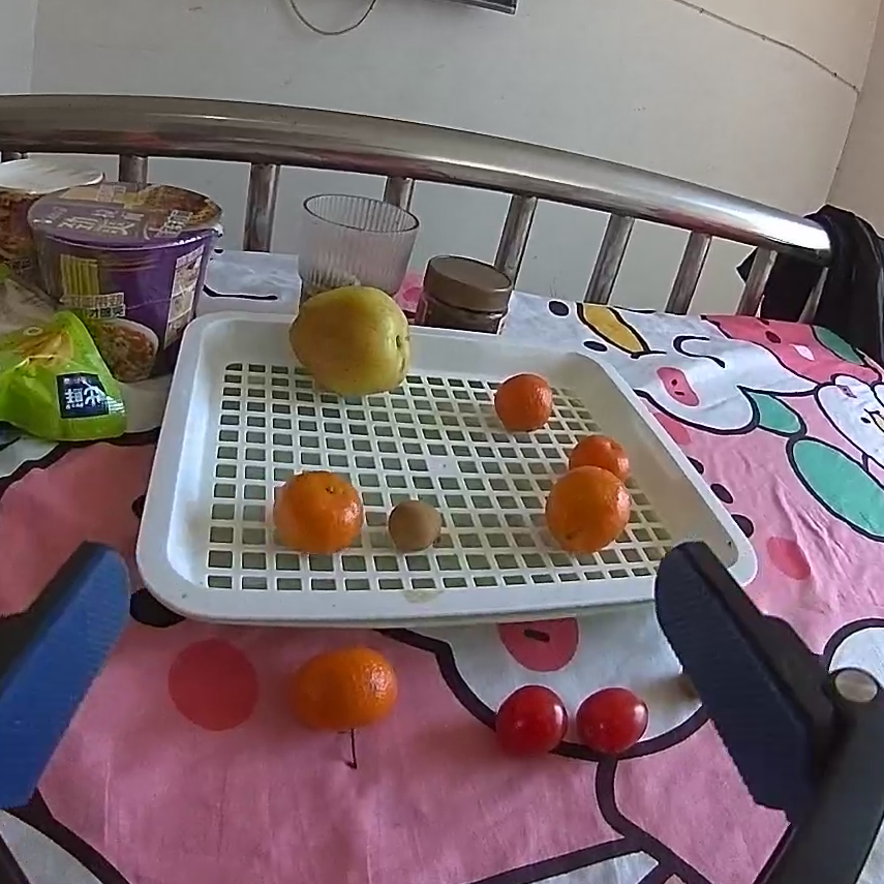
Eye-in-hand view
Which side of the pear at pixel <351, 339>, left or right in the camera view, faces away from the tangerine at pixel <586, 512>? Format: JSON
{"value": "left"}
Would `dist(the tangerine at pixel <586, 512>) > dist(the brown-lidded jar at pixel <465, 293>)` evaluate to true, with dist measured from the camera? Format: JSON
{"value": "no"}
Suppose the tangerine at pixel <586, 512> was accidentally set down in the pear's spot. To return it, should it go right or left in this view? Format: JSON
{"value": "right"}
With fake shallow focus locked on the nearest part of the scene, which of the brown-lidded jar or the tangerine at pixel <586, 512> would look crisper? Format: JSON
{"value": "the tangerine"}
